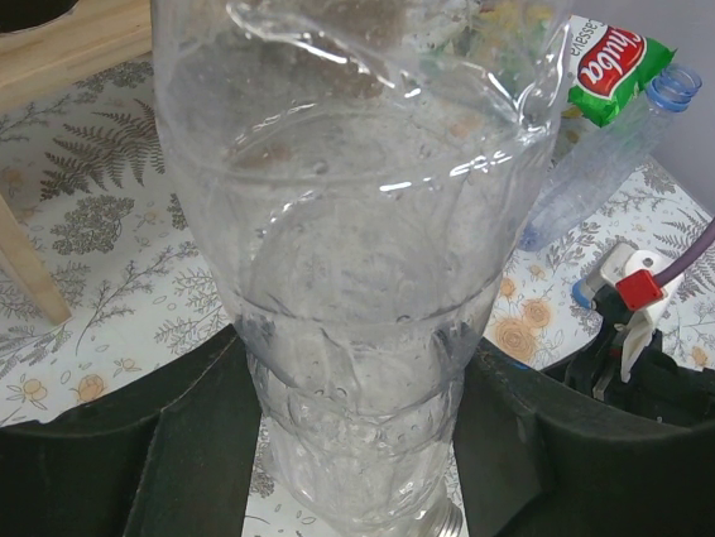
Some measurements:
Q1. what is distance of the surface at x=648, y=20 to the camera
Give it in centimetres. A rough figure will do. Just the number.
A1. 64

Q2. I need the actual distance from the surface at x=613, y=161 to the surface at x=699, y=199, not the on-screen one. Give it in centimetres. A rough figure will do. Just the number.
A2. 37

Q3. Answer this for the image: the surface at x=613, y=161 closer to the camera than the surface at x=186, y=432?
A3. no

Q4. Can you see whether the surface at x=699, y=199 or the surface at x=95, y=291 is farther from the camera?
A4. surface at x=699, y=199

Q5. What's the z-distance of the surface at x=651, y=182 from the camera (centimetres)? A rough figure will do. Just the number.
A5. 64

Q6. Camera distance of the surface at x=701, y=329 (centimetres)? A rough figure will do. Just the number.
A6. 53

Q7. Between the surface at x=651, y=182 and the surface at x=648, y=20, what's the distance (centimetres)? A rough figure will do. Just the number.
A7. 21

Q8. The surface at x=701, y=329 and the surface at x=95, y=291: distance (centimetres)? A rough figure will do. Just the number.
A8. 60

